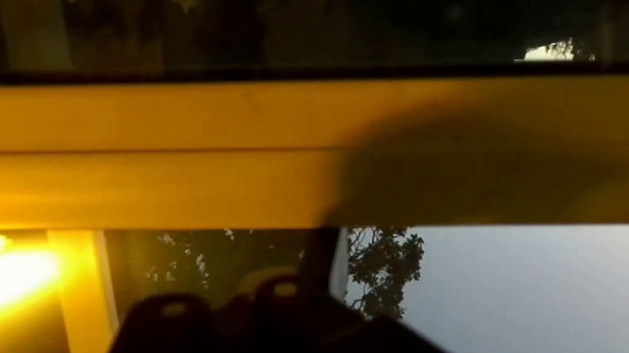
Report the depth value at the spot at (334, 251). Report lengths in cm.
about 13.6 cm

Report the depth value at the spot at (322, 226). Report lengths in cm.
about 14.4 cm

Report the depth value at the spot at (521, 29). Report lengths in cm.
about 14.7 cm

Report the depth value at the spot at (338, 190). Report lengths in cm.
about 14.1 cm

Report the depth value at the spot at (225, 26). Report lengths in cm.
about 16.1 cm

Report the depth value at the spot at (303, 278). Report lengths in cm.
about 12.0 cm

